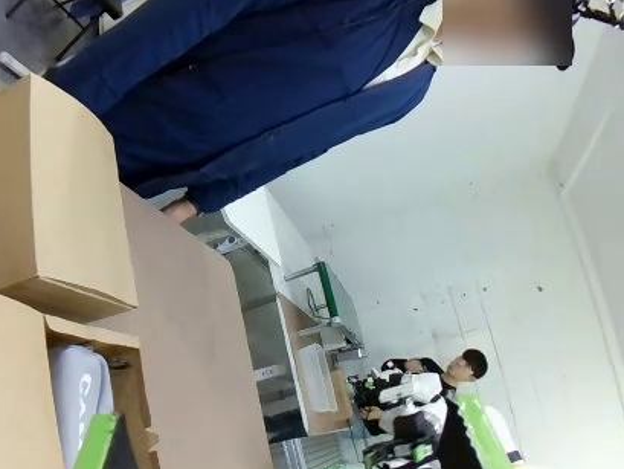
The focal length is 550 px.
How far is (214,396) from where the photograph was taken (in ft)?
3.27

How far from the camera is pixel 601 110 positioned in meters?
3.02

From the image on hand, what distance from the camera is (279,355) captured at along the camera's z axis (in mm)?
2229

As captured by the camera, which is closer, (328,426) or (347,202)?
(328,426)

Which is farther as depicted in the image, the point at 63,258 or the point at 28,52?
the point at 28,52

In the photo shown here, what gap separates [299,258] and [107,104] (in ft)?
6.87

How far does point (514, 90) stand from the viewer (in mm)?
3055

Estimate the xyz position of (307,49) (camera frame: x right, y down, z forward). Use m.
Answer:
(-0.003, -0.283, 0.819)

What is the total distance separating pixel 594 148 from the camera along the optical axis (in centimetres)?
323.6

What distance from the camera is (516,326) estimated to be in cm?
354.5

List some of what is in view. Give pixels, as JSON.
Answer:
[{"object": "grey case", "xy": [78, 405]}]

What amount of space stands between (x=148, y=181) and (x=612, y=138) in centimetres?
295.3

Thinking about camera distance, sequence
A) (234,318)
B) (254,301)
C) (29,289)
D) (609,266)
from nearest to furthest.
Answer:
(29,289) → (234,318) → (254,301) → (609,266)

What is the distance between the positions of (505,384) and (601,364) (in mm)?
698

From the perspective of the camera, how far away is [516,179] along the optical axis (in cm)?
385.3

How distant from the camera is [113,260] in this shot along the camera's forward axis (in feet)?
1.95

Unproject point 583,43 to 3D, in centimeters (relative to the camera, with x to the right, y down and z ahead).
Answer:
(158.4, -111.7, 282.6)

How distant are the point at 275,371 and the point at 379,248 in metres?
1.94
